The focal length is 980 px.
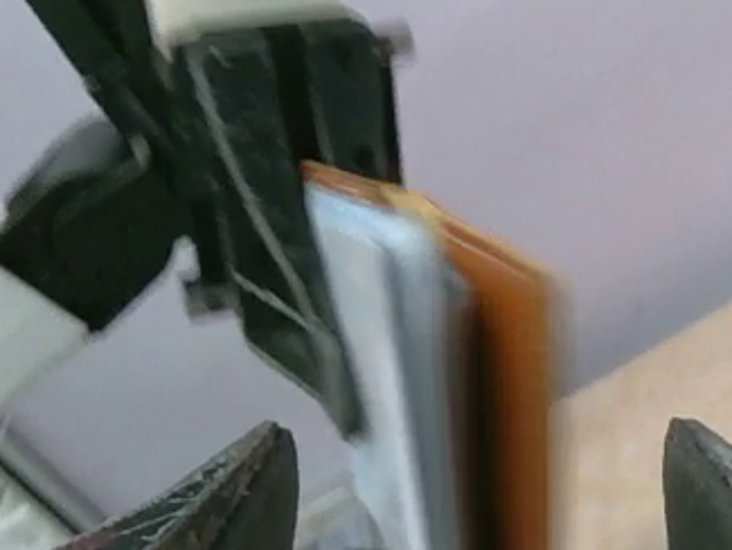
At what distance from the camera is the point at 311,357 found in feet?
0.954

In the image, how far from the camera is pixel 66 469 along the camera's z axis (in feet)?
2.796

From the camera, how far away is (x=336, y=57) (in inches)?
11.81

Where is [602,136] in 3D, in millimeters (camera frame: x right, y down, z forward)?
(192, -112, 774)

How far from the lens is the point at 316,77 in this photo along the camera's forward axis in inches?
11.73

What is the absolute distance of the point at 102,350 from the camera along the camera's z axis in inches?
31.90

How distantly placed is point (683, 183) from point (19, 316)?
56.5 centimetres

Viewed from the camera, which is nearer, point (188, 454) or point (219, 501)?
point (219, 501)

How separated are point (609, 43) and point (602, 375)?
0.303m

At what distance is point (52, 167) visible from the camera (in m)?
0.396

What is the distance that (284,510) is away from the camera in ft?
0.453

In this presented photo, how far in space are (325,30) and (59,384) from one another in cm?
58.8

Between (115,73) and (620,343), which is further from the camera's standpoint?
(620,343)

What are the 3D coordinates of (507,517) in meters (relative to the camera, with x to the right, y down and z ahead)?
(0.030, 0.051, 0.202)

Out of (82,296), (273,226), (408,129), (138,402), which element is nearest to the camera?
(273,226)

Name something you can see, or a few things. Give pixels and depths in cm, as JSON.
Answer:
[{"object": "card holder", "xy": [503, 411], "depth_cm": 19.4}]

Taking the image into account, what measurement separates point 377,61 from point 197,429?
0.608 m

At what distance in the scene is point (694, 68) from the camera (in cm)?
75.4
